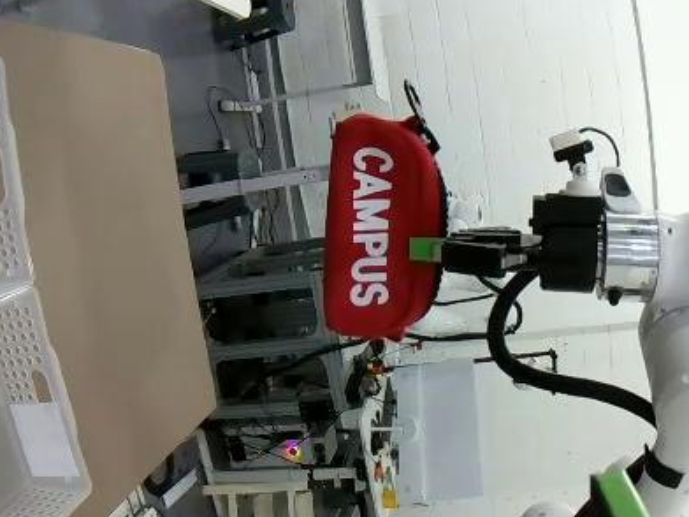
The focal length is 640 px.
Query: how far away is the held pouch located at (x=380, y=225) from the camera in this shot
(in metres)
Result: 0.59 m
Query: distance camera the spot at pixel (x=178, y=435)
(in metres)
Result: 0.92 m
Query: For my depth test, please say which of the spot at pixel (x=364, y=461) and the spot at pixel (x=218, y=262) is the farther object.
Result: the spot at pixel (x=218, y=262)
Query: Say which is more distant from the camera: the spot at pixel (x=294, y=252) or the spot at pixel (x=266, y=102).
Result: the spot at pixel (x=266, y=102)
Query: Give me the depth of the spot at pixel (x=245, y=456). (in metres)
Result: 3.08 m
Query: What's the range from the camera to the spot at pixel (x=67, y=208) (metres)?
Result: 0.72 m
